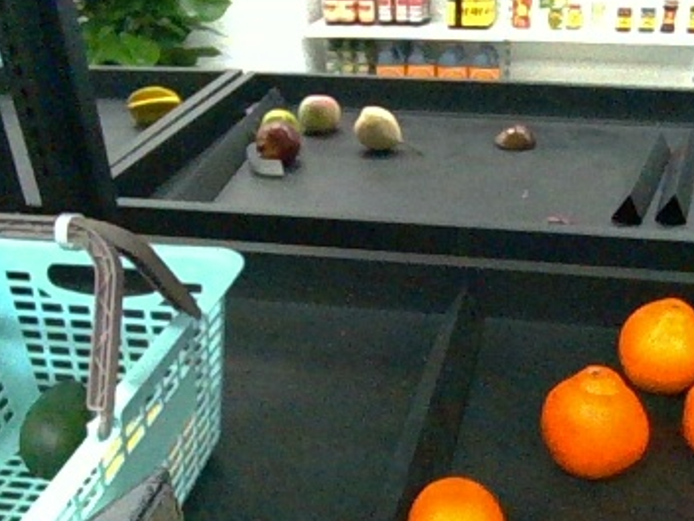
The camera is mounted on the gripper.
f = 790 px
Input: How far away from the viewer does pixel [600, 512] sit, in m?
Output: Approx. 0.654 m.
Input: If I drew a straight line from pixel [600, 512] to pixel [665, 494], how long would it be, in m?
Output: Approx. 0.064 m.
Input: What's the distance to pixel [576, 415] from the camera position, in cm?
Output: Approx. 67.1 cm.
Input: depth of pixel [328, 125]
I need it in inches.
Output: Approx. 62.4 in.
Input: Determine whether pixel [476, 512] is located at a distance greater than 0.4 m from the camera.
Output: Yes.
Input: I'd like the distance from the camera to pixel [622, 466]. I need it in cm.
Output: Approx. 67.5 cm.
